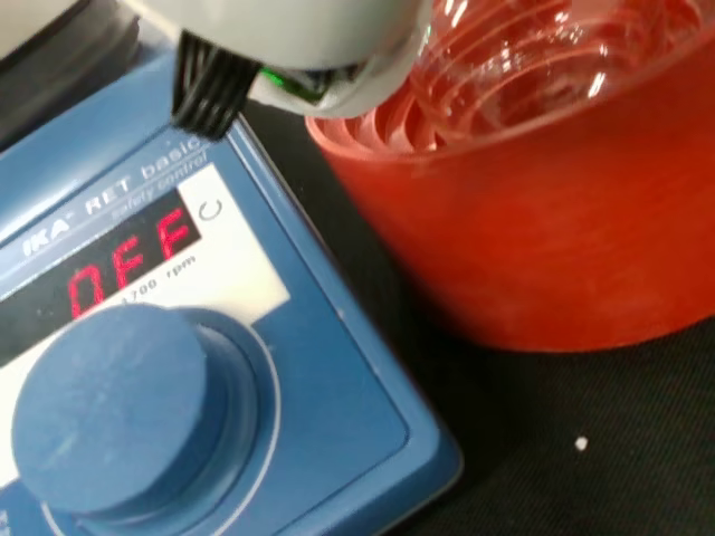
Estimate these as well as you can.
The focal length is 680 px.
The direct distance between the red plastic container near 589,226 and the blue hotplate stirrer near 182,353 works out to 64 millimeters.
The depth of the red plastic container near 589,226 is 106 millimeters.
